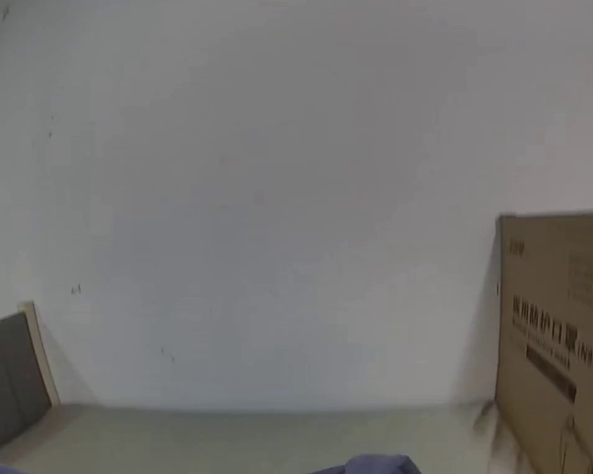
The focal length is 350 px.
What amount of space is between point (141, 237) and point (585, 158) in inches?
47.90

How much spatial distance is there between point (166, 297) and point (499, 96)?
1.02 metres

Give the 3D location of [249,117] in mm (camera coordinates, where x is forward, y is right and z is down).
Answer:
(892, -128, -310)

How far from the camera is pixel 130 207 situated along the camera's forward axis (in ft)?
3.21

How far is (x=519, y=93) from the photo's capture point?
738 mm

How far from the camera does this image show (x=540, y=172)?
732mm

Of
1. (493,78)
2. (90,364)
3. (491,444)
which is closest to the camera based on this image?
(491,444)

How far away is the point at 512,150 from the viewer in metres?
0.75

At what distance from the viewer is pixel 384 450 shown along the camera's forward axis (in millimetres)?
622

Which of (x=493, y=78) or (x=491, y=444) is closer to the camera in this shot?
(x=491, y=444)

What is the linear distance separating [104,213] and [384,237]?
81.9 cm

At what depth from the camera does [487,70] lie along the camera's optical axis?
2.480ft

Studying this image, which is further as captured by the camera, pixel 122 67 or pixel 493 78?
pixel 122 67

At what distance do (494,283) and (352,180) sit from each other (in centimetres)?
43.0

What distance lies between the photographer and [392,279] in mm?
822

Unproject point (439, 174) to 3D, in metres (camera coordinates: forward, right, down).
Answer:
(0.793, 0.329, -0.160)

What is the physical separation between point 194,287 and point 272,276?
8.79 inches

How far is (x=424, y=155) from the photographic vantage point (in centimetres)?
79.9

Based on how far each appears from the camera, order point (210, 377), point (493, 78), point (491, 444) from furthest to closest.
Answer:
1. point (210, 377)
2. point (493, 78)
3. point (491, 444)

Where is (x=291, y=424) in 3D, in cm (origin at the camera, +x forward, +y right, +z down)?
(79.1, -2.5, 46.0)

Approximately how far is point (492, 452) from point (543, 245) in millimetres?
437

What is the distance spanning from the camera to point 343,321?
33.47 inches

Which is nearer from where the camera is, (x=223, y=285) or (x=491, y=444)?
(x=491, y=444)
